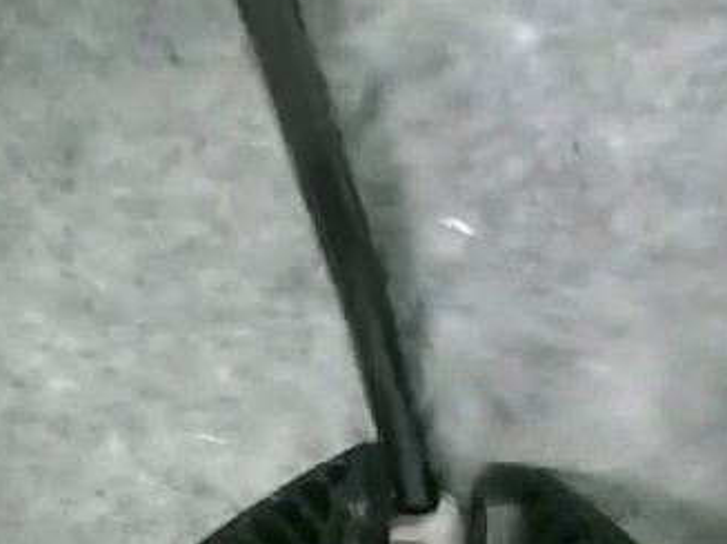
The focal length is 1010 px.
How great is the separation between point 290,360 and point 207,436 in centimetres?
1.7

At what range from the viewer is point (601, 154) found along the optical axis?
100 millimetres

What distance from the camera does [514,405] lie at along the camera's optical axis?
4.65 inches

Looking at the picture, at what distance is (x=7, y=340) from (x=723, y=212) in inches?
3.39

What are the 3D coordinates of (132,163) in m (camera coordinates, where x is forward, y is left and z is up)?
(0.113, 0.025, 0.012)

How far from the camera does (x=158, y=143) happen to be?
111 millimetres

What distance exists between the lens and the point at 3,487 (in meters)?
0.142

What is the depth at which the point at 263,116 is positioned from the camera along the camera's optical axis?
0.351 feet

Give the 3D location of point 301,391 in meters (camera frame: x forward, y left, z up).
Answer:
(0.123, 0.008, -0.015)

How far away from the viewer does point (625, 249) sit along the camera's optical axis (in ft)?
0.343

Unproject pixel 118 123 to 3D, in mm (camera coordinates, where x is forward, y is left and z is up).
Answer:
(111, 26, 16)

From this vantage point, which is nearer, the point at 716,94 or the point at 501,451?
the point at 716,94

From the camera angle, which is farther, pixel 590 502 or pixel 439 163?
pixel 590 502

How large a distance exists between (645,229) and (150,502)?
0.250 feet

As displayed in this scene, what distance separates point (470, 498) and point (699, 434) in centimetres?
2.9

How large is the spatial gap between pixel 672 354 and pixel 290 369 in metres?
0.045

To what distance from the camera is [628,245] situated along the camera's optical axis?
10.4 cm

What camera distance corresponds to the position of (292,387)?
0.123m

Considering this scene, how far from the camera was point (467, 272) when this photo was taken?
0.361 ft

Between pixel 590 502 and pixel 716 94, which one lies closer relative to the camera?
pixel 716 94

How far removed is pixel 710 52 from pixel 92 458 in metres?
0.092
